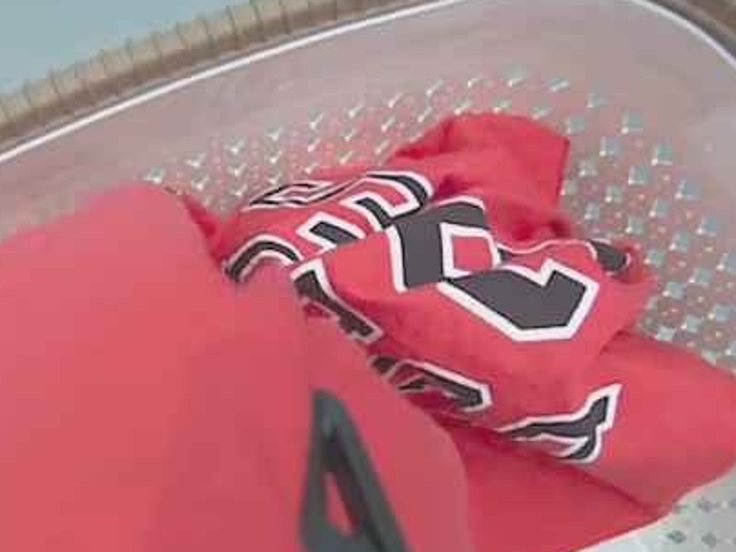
**I need to know: is pixel column 478, row 92 nearer the camera than the basket at column 272, row 22 is?**
no

**How much distance separates the camera from pixel column 516, row 501? I need it in inches.**
around 10.6 inches

**Is the gap between the camera and pixel column 592, row 135 smaller than 28 inches?**
yes

**Please tell me the depth of pixel column 376, row 153 as seen from the camera. I need it in inches.**
around 11.3 inches

